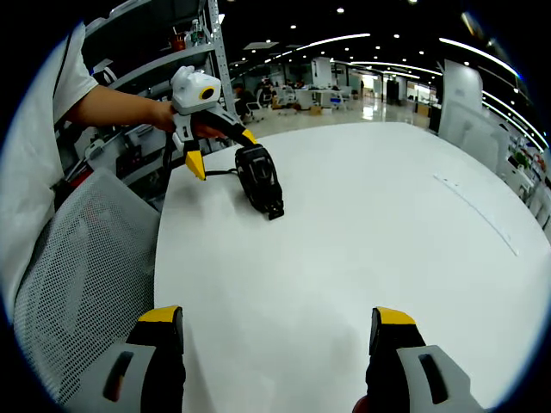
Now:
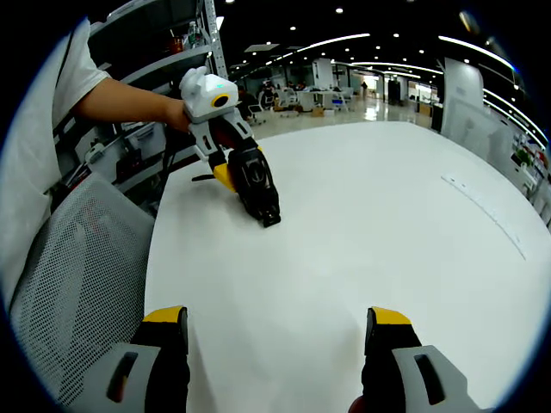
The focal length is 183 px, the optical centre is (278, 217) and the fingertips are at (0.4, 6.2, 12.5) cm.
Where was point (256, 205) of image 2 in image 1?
[262, 200]
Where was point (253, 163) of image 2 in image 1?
[260, 160]
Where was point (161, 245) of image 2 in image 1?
[168, 238]
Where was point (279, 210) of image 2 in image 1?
[282, 204]
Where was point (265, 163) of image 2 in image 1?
[270, 161]
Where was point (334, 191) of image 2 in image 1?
[333, 188]
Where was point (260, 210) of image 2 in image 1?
[265, 204]
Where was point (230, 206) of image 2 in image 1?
[236, 200]
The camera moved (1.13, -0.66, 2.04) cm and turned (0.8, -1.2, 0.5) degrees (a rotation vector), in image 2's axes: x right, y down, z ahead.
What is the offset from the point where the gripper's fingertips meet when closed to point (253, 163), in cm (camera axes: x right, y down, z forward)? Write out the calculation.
Match in image 1: (260, 160)
Lens distortion: small
Corrected for the turn = (260, 160) rotated by (-0.8, 1.2, -0.5) degrees = (263, 163)
Shift in x = 263 - 253 = 10 px
Pixels from centre = 263 - 278 = -15 px
Depth = (focal length * move right - pixels from centre * move ahead) / shift = (183 * 1.13 - (-15) * 2.04) / 10 = (206.79 - (-30.6)) / 10 = 237.39 / 10 = 23.7 cm
Right of the camera ~ -3.4 cm
Down from the camera ~ -7.5 cm
From the fingertips = (right, down, depth) - fingertips = (-3.4, -7.5, 23.7) - (0.4, 6.2, 12.5) = (-3.8, -13.7, 11.2) cm
Between the fingers? no
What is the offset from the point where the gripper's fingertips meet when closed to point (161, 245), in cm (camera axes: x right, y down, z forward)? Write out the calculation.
Match in image 1: (168, 238)
Lens distortion: too large to triangulate
Estimated depth ~ 24.1 cm
Right of the camera ~ -18.3 cm
Down from the camera ~ 4.3 cm
From the fingertips = (right, down, depth) - fingertips = (-18.3, 4.3, 24.1) - (0.4, 6.2, 12.5) = (-18.7, -1.9, 11.6) cm
Between the fingers? no
